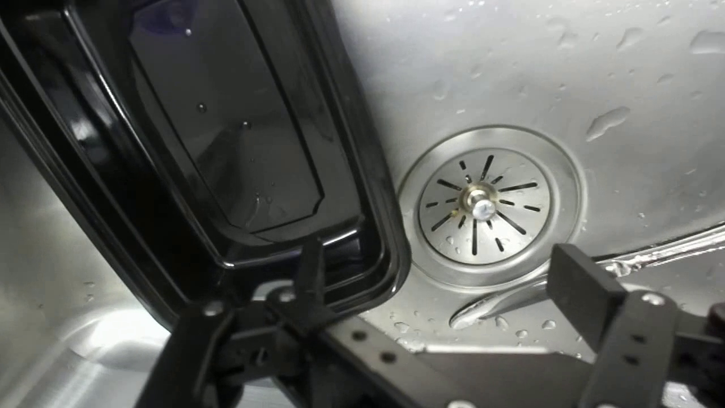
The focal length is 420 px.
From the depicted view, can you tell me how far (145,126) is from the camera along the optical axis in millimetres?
225

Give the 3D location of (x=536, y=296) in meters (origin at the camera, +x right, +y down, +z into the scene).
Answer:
(0.119, 0.061, 0.283)

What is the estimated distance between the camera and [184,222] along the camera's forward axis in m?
0.248

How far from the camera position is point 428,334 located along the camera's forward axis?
0.303 m

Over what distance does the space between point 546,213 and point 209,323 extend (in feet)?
0.709

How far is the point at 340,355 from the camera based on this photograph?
8.6 centimetres

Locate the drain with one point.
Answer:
(483, 207)

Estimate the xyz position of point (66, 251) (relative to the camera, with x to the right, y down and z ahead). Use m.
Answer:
(-0.192, 0.030, 0.271)

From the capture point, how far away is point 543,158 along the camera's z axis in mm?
239

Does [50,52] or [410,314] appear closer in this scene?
[50,52]

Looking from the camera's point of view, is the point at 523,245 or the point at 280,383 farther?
the point at 523,245

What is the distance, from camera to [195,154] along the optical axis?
0.777ft

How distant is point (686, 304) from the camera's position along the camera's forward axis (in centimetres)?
27.9

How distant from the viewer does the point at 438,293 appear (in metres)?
0.286

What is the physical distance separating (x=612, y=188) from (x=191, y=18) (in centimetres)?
24.8

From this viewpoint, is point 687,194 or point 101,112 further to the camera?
point 687,194

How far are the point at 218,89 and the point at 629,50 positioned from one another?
0.691ft

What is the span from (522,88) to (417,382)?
0.189m
